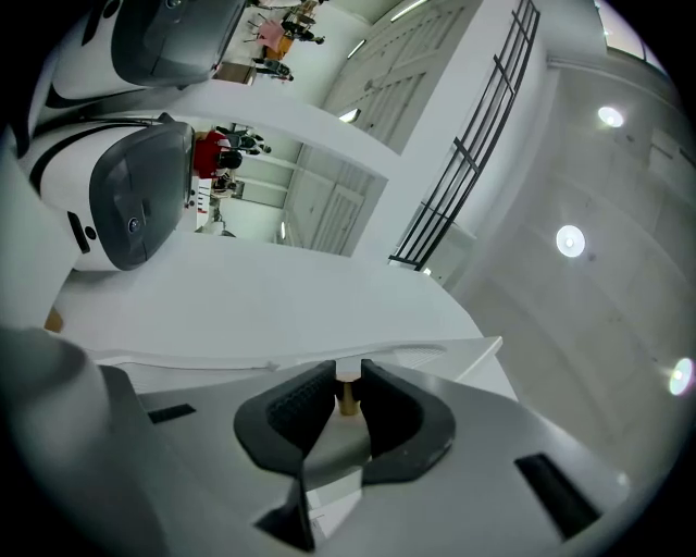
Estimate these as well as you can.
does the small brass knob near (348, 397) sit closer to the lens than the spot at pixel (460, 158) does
Yes
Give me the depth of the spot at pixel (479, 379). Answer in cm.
80.9 centimetres
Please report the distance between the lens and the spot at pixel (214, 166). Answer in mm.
1194 millimetres
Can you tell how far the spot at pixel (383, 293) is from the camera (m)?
1.247 metres
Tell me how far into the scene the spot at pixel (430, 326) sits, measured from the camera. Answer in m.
1.129 metres
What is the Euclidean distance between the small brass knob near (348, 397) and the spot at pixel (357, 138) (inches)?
50.9 inches
